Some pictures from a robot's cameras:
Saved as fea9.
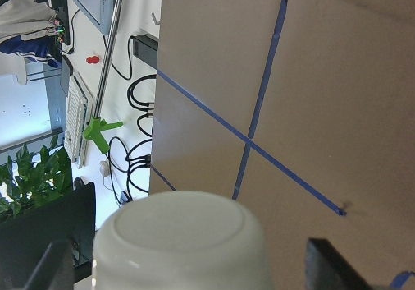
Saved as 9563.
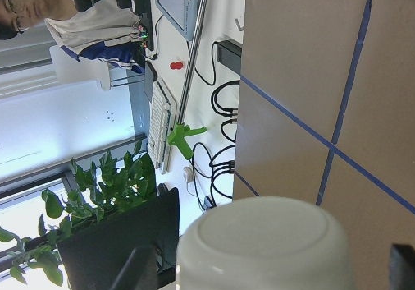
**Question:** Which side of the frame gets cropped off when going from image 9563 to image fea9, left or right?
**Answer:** left

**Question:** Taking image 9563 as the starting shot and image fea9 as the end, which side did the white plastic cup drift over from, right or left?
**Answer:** right

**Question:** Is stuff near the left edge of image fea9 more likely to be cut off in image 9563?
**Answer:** no

